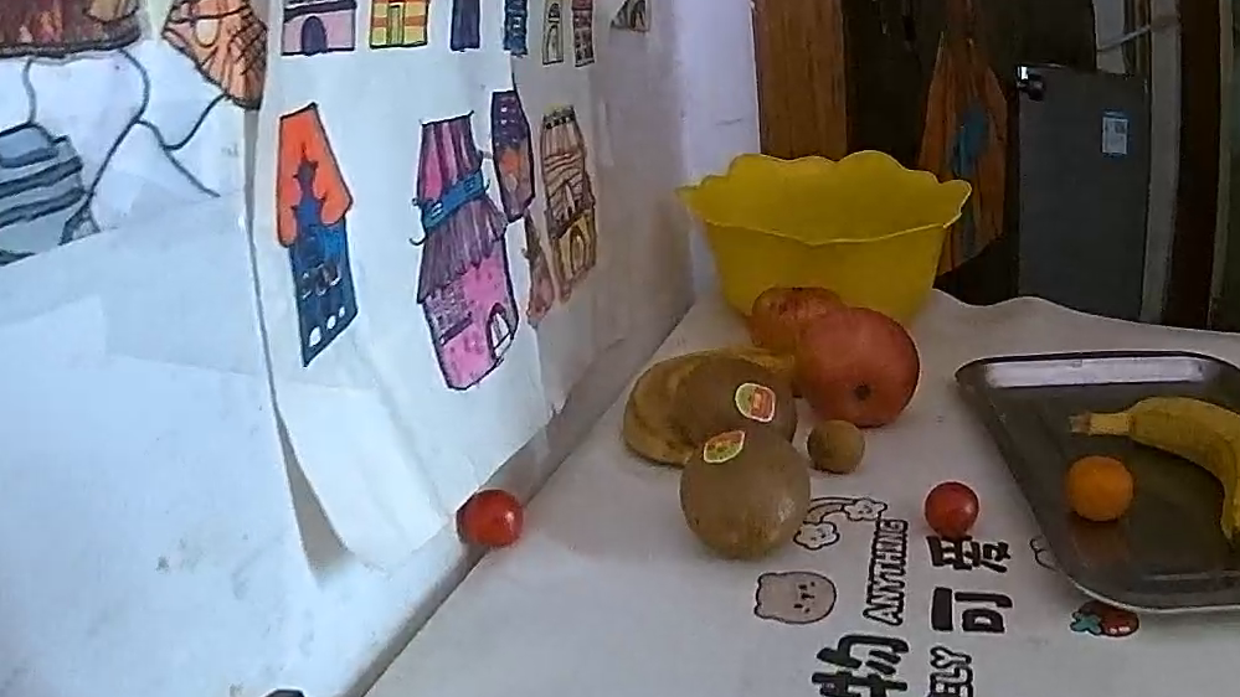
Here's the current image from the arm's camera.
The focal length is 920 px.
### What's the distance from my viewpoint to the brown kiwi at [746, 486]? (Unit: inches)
Roughly 14.7 inches

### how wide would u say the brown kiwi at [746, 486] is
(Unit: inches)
Roughly 2.1 inches

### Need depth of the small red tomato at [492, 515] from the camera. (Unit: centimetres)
Roughly 39.0 centimetres

